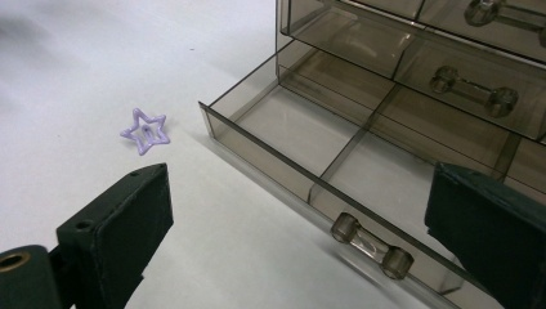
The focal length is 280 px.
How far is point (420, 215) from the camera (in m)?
0.148
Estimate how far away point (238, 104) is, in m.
0.191
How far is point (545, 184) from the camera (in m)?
0.138
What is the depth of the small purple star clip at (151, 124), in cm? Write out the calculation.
True span ~ 2.5 cm
Edge pixels: (135, 142), (162, 114)
Span in pixels = sqrt((162 - 135)**2 + (142 - 114)**2) = 39 px
Distance from the camera = focal length * true span / span in pixels = 280 * 2.5 / 39 = 17.9 cm
